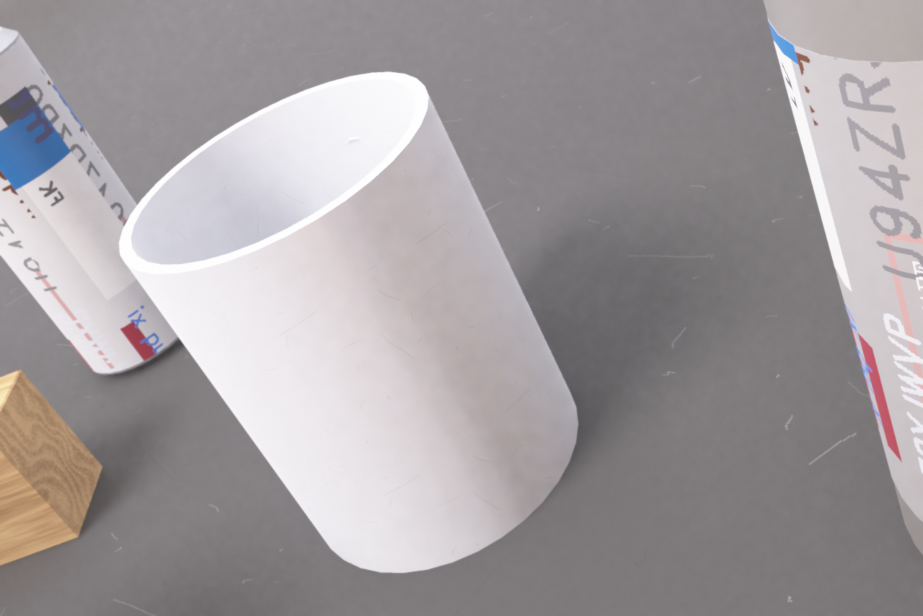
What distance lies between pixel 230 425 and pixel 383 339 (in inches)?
5.89

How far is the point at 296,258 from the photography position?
224 mm

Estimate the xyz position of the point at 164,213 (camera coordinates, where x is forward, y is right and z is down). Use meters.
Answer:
(0.276, -0.077, -0.025)

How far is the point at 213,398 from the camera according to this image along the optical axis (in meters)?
0.389

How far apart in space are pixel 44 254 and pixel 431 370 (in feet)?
0.693

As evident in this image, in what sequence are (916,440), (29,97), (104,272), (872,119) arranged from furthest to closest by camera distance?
(104,272), (29,97), (916,440), (872,119)

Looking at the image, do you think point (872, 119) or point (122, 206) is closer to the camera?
point (872, 119)

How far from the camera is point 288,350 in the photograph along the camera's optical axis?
23.6 centimetres

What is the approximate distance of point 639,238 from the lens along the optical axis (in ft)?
1.172

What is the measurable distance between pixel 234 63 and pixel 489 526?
1.746ft

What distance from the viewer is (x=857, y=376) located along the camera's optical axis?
0.268 m

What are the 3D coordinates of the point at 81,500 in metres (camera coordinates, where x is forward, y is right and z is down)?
(0.363, -0.130, 0.066)

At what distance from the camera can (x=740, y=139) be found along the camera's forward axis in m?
0.380

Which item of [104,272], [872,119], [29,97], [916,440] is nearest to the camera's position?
[872,119]

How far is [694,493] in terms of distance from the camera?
260 millimetres

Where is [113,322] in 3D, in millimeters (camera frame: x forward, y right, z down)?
(413, -135, 5)

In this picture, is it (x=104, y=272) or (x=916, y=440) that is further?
(x=104, y=272)

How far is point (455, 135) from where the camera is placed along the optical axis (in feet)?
1.586

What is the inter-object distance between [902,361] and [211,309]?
0.140 m

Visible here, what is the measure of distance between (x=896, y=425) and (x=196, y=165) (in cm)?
18.5

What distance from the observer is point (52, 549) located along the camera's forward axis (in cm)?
35.5

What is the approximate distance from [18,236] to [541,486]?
22.7 centimetres
